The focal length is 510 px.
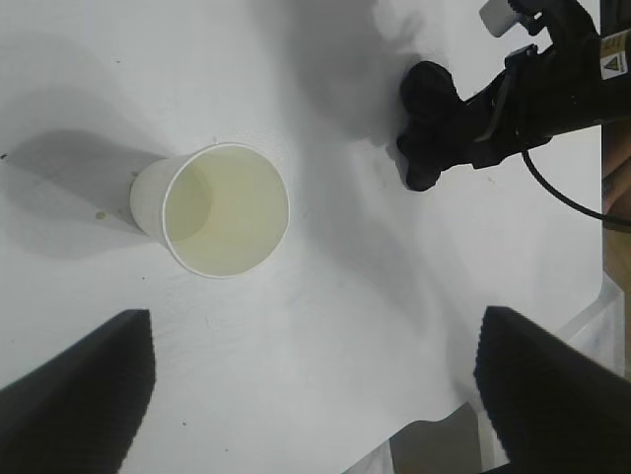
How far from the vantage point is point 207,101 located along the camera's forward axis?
323 mm

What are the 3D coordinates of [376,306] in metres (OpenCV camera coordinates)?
(0.047, 0.073, 0.444)

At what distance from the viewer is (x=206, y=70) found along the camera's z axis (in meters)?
0.320

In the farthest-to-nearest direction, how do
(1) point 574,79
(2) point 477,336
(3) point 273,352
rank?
(2) point 477,336 → (3) point 273,352 → (1) point 574,79

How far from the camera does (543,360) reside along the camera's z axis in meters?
0.094

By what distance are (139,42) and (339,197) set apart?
181 millimetres

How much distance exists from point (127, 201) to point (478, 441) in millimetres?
481

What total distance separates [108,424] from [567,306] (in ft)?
2.254

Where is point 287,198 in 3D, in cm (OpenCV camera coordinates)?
(-1.9, -1.3, 27.5)

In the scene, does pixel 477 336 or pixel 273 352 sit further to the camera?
pixel 477 336

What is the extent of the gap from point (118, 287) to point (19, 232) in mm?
61

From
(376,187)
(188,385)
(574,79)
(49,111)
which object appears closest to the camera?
(49,111)

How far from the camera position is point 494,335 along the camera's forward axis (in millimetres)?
114

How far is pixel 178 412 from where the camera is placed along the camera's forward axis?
337mm

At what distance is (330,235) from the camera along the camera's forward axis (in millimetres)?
401

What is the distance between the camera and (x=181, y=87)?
1.024 feet

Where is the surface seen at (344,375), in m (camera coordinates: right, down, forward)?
(0.019, 0.129, 0.431)

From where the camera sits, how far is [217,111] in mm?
328

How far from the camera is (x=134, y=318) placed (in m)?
0.111

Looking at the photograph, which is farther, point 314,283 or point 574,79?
point 314,283

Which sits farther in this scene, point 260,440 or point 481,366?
point 260,440

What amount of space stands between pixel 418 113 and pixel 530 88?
0.106 metres

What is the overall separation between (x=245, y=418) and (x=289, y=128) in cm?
21.2
